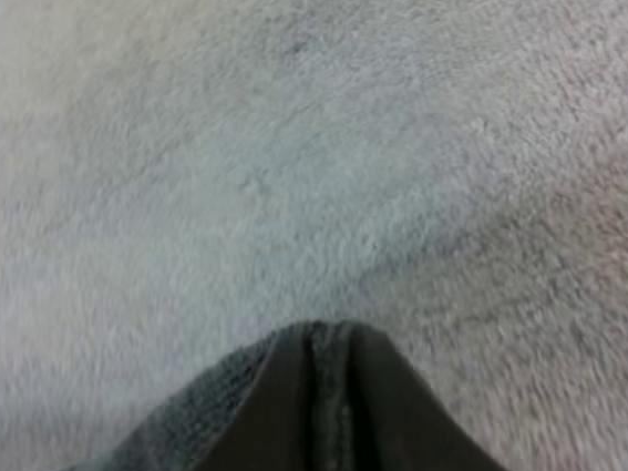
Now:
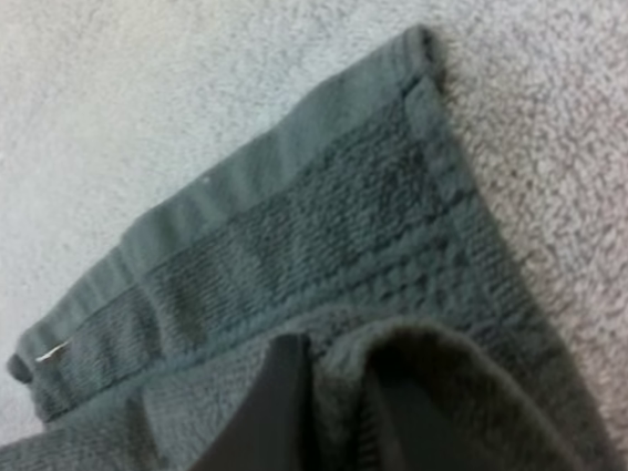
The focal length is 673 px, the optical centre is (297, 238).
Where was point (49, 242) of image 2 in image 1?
[33, 358]
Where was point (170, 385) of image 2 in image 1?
out of view
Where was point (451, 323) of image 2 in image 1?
out of view
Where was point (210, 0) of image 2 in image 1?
[280, 201]
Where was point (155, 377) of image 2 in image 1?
out of view
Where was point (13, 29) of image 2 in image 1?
[46, 147]
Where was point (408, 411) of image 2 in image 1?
on the gripper
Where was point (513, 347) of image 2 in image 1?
out of view
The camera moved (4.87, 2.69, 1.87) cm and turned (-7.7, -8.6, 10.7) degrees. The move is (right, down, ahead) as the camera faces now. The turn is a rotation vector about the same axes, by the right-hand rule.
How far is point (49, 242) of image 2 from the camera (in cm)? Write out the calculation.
In image 1: (33, 358)
Lens distortion: small
Without the rotation = (33, 358) rotated by (7.7, 8.6, -10.7) degrees = (164, 298)
Shift in x = 164 − 49 = 115 px
Pixels from centre = 164 − 297 = -133 px
Depth = (focal length × move right − pixels from centre × move ahead) ÷ shift = (673 × 4.87 − (-133) × 1.87) ÷ 115 = (3277.51 − (-248.71)) ÷ 115 = 3526.22 ÷ 115 = 30.7 cm
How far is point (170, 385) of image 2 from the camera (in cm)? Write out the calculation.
In image 1: out of view, so can't triangulate
Estimated depth ≈ 24.9 cm
